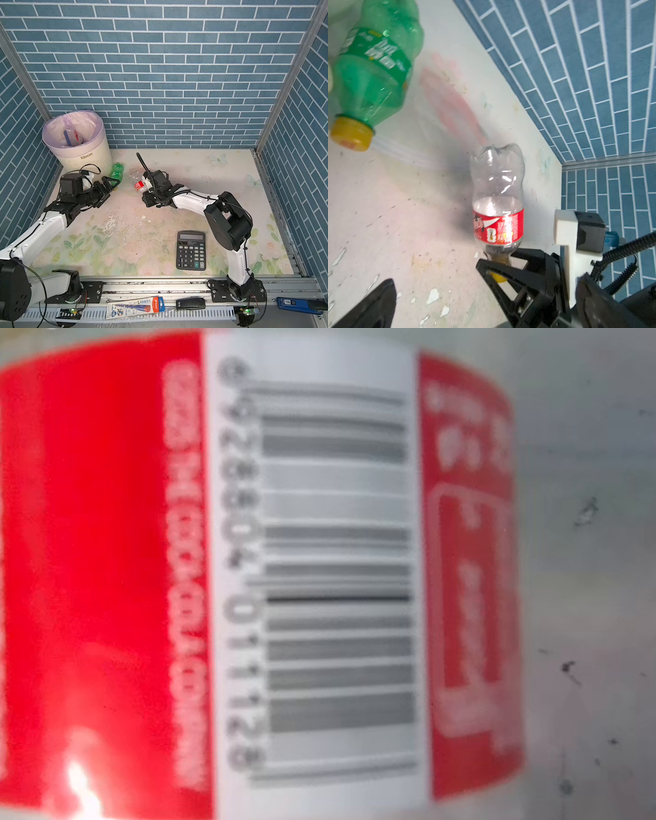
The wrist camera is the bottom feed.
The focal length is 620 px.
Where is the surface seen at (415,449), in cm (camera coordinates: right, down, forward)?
(0.9, -1.3, 7.4)

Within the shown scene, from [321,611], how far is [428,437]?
23mm

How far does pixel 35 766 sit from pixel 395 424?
5.3 centimetres

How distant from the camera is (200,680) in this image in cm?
6.2

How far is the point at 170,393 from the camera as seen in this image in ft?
0.213

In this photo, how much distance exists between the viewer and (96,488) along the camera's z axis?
64mm

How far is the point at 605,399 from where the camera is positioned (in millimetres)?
176

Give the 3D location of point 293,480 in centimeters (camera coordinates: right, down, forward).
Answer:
(-0.4, -0.9, 6.7)

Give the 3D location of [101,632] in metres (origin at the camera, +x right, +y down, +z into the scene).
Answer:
(-0.024, 0.006, 0.063)

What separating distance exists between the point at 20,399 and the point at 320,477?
0.034m

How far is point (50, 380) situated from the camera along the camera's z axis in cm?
6.6

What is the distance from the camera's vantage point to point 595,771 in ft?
0.496

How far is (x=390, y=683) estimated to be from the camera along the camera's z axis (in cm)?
6.9

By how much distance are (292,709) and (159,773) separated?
0.015 m

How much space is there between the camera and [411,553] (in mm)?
72

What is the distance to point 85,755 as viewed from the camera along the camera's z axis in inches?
2.42

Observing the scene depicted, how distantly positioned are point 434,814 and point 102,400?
0.183 feet

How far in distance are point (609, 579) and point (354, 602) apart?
11.4 cm

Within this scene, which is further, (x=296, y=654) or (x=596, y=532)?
(x=596, y=532)

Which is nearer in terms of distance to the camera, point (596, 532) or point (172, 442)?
point (172, 442)
